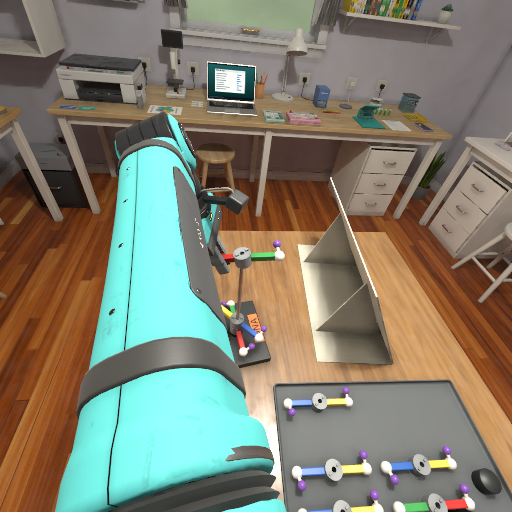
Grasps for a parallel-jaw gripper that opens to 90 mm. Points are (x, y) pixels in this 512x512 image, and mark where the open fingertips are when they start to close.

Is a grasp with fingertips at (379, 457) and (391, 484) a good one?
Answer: No

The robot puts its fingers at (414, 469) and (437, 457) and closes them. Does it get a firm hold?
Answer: No

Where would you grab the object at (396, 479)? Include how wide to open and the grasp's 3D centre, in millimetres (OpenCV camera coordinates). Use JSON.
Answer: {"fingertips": [[408, 449], [424, 484]], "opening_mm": 54, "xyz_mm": [309, 405, 540]}

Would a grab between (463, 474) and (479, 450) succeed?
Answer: No

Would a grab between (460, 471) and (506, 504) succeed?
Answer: Yes

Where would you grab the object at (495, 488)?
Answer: [[472, 463], [495, 503]]

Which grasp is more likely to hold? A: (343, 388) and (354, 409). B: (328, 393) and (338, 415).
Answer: B

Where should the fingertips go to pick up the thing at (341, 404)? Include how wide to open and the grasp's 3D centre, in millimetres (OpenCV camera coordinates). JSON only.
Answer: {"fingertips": [[313, 391], [322, 417]], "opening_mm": 54, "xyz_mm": [133, 318, 602]}

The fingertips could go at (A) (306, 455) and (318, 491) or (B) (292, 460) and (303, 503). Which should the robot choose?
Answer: A

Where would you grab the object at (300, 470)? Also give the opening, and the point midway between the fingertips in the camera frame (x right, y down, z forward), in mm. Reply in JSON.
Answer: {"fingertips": [[326, 454], [336, 490]], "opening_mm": 53, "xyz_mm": [139, 400, 520]}

